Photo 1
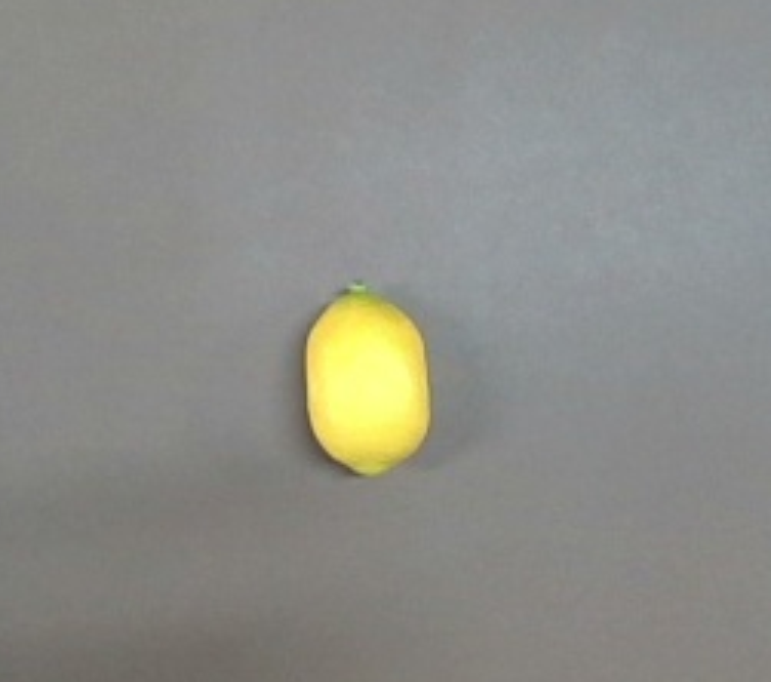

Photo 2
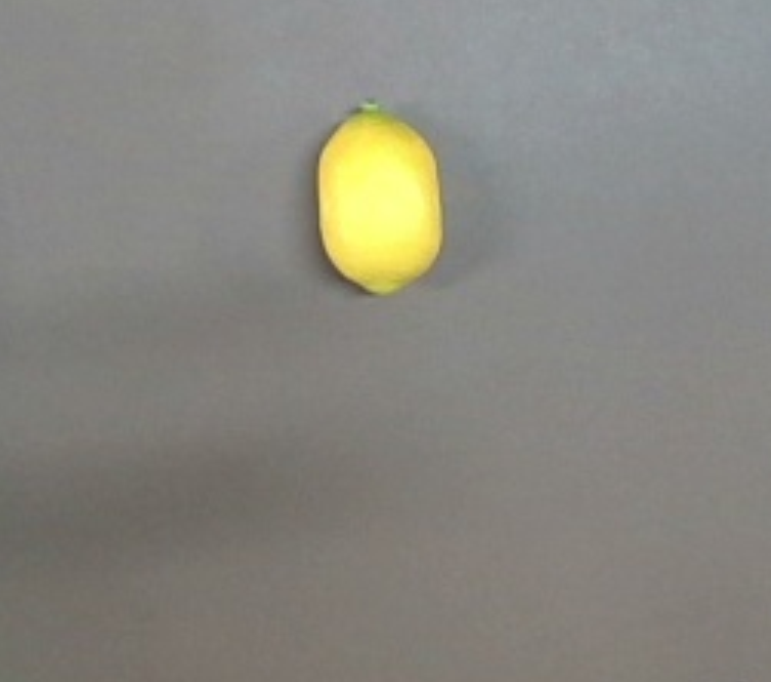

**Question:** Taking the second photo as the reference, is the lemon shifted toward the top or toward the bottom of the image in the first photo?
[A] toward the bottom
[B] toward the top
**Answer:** [A] toward the bottom

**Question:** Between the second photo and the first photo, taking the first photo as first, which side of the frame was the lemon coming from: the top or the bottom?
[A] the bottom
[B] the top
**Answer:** [A] the bottom

